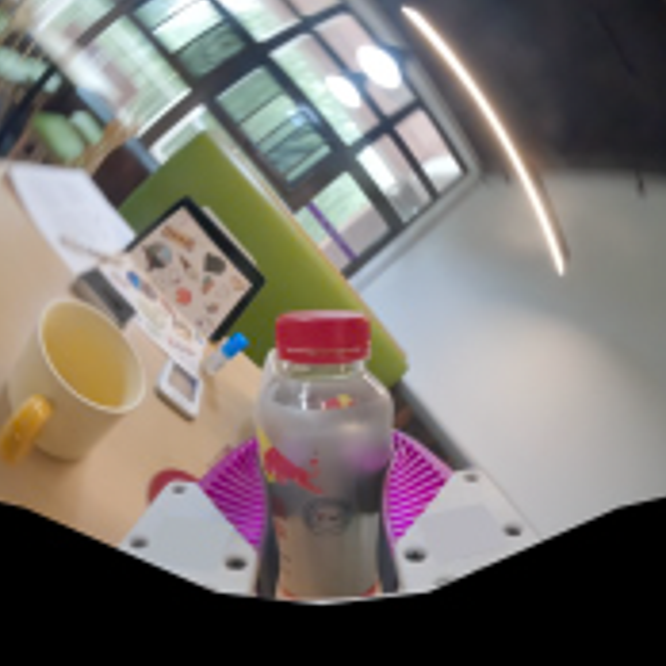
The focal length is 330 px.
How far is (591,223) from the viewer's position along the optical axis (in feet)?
4.62

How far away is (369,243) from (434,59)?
1981 mm

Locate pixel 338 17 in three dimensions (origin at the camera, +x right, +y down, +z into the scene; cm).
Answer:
(8.7, -301.5, 210.7)

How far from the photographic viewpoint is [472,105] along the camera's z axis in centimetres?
234.2

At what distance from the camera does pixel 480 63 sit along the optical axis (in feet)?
6.13

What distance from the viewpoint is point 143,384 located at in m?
0.20

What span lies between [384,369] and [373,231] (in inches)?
82.76

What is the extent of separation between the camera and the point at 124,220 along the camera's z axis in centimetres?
100.6

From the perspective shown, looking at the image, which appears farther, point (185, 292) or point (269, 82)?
point (269, 82)

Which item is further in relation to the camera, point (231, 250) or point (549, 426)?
point (549, 426)

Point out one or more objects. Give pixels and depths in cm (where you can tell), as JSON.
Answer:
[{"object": "yellow mug", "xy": [78, 373], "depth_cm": 21.0}, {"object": "red-capped water bottle", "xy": [327, 449]}]

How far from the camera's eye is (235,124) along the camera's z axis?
2.40m

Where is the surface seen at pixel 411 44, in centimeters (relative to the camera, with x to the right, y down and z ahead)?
(76.5, -263.4, 214.0)

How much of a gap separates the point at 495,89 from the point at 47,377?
319.4 centimetres

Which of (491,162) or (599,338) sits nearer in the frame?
(599,338)

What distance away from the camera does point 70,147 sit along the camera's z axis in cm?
119.0

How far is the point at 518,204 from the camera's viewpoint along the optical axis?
2.12 meters

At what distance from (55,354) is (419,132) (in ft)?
11.63
